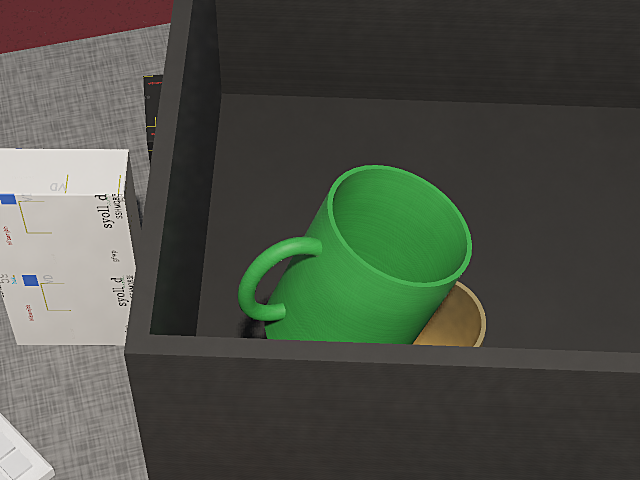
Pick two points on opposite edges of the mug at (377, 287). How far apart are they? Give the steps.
True size ≈ 9.1 cm
Opposite edges: (312, 221), (420, 331)
Size in the image = √((420 - 312)² + (331 - 221)²) = 154 px
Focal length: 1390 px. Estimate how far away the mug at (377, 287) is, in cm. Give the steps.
Depth = focal length · true size / size in the image = 1390 · 9.1 / 154 = 82.1 cm
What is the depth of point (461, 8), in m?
1.07
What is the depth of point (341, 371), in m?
0.76
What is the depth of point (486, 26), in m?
1.09
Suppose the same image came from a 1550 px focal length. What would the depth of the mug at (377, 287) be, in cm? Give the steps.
Depth = focal length · true size / size in the image = 1550 · 9.1 / 154 = 91.6 cm
